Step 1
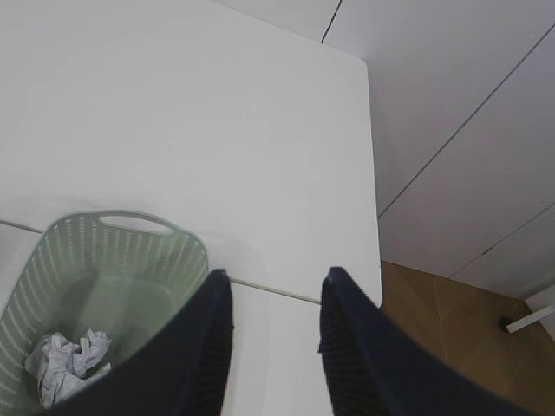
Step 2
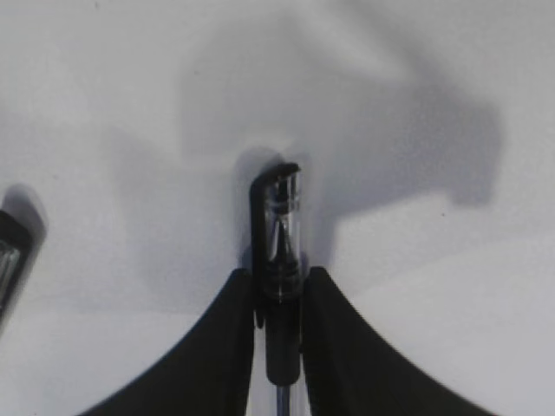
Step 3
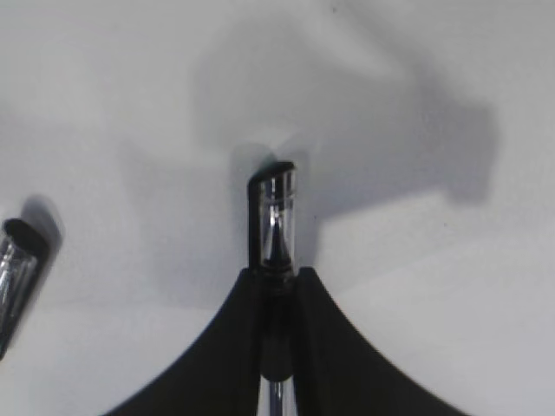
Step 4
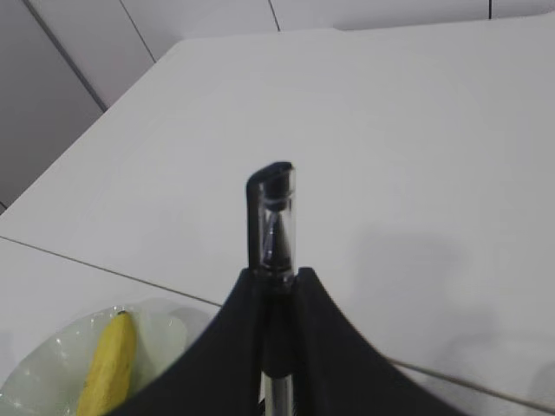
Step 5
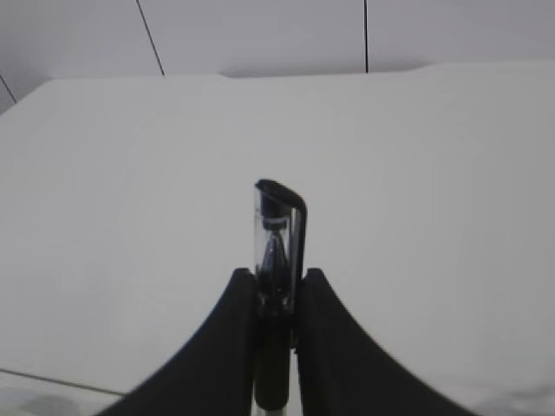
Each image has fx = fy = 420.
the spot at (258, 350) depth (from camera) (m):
0.110
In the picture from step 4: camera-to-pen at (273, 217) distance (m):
0.107
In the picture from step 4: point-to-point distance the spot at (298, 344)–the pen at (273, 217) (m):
0.030
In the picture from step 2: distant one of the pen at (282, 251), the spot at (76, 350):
spot at (76, 350)
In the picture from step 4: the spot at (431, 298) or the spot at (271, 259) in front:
spot at (271, 259)
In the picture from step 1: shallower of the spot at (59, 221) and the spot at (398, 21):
spot at (59, 221)
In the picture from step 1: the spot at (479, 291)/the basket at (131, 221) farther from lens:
spot at (479, 291)
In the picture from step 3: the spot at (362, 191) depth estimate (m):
0.115
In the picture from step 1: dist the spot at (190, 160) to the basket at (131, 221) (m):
0.195
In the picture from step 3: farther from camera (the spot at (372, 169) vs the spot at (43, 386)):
spot at (43, 386)
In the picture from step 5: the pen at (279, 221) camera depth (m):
0.104
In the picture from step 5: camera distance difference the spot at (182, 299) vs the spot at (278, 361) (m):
0.305
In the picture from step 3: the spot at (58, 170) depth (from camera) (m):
0.112
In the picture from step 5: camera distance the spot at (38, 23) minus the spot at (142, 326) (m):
0.426
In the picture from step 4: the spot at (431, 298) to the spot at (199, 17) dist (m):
0.805
